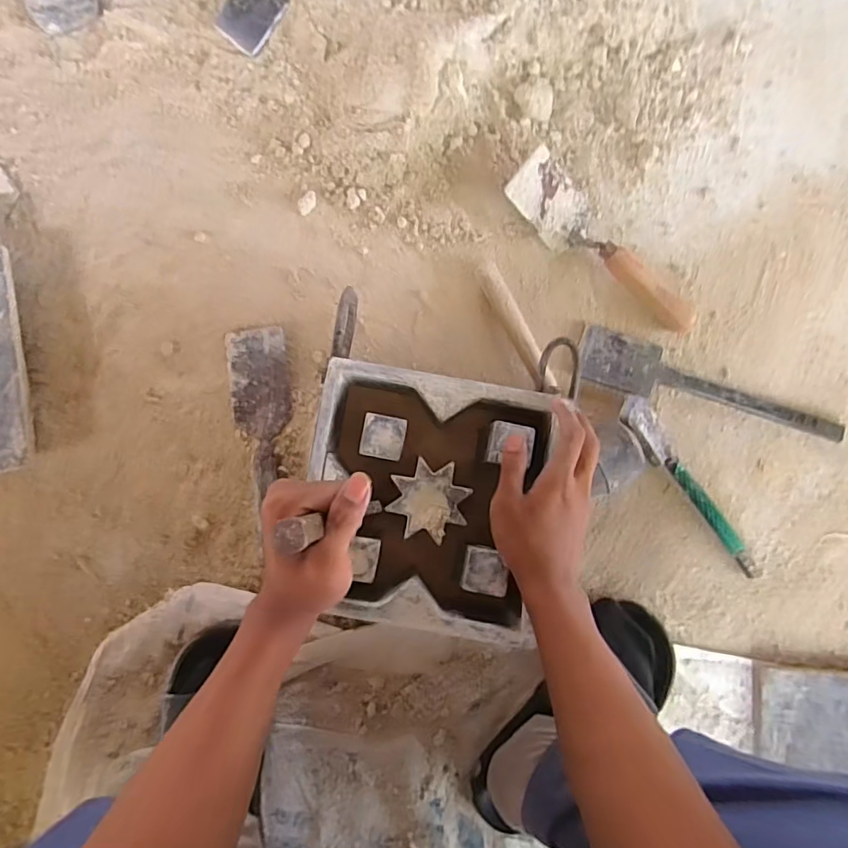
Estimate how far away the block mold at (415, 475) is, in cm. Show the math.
Edges: (449, 377), (407, 628)
Real size ≈ 24.9 cm
Size in pixels = √((449 - 407)² + (628 - 377)²) = 254 px
Focal length ≈ 540 px
Depth = focal length × real size / size in pixels = 540 × 24.9 / 254 = 52.9 cm
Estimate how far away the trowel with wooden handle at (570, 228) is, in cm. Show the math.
Edges: (525, 161), (684, 334)
Real size ≈ 27.3 cm
Size in pixels = √((684 - 525)² + (334 - 161)²) = 235 px
Depth = focal length × real size / size in pixels = 540 × 27.3 / 235 = 62.7 cm
